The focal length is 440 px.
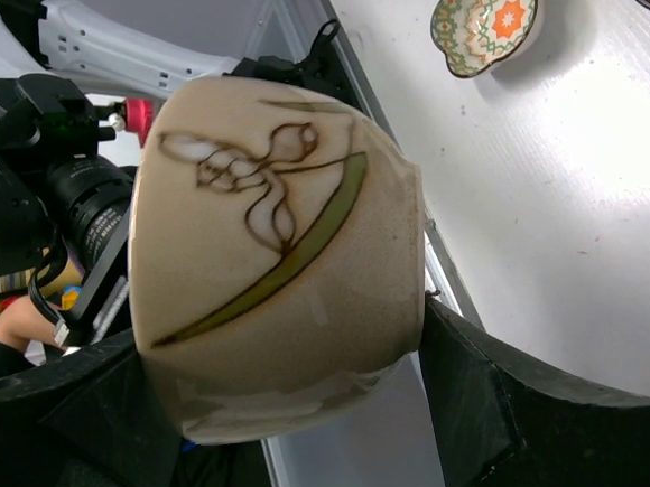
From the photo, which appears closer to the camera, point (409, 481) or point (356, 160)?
point (356, 160)

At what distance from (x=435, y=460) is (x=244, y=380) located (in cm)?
42.1

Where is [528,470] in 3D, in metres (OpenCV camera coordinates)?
(0.031, 0.035, 0.066)

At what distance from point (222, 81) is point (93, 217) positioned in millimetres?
154

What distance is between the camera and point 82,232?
0.23 meters

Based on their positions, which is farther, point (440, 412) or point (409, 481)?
point (409, 481)

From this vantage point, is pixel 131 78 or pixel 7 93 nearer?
pixel 7 93

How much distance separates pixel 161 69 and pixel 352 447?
1.669 feet

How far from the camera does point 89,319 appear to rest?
200 millimetres

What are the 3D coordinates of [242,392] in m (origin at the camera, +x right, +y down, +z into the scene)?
(-0.019, 0.034, 0.100)

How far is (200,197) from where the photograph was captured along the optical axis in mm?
95

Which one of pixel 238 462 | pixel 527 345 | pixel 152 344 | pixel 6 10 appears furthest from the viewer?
pixel 238 462

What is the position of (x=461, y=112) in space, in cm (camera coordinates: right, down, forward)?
(12.5, -12.0, 40.3)

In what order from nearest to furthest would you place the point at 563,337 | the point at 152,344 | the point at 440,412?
the point at 152,344, the point at 440,412, the point at 563,337

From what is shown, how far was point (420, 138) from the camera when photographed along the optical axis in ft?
1.47

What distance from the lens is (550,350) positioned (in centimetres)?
33.9

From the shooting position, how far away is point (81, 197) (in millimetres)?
245

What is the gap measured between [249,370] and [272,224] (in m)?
0.03

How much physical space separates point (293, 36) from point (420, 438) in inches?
22.46

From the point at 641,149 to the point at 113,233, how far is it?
0.32 m

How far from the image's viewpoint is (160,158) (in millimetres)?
96

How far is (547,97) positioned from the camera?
1.093ft

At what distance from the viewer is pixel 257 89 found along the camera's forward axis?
11.2cm
